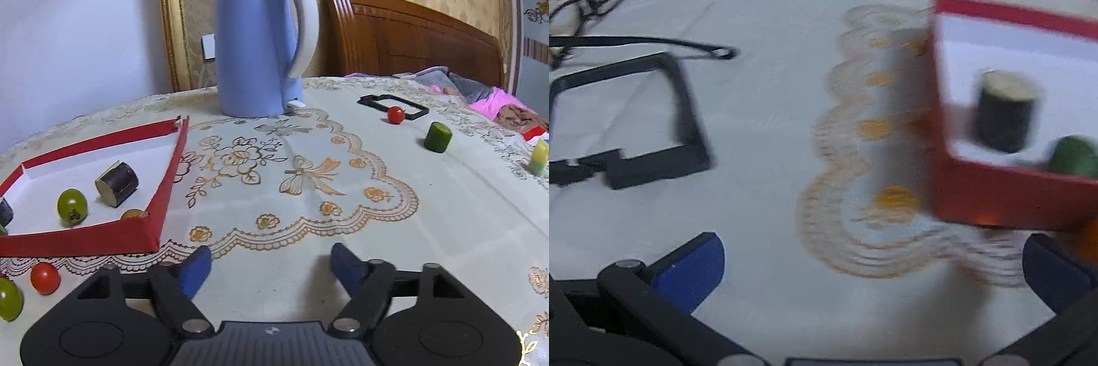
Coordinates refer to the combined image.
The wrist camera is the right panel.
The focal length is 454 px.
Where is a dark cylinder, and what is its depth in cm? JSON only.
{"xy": [1007, 120], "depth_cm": 20.9}
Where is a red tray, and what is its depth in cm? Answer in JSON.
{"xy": [1029, 196], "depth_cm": 16.7}
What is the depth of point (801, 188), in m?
0.193
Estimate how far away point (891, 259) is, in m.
0.165
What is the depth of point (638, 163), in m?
0.182
